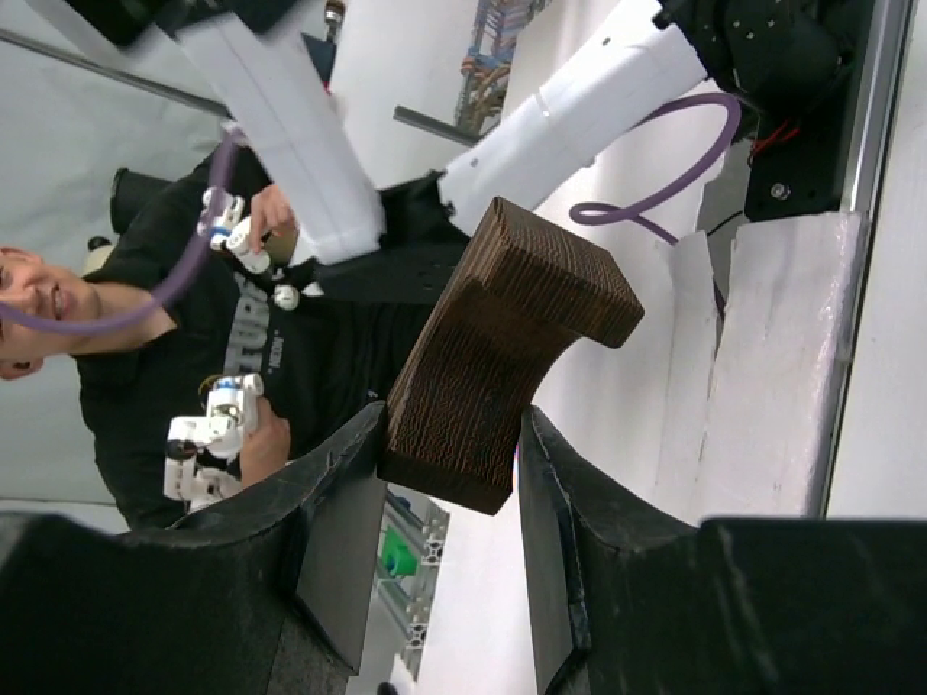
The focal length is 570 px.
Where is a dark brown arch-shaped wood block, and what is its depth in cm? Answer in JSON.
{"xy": [532, 288], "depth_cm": 10.8}
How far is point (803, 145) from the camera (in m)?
0.397
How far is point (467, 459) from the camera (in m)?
0.128
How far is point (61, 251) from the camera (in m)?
2.033
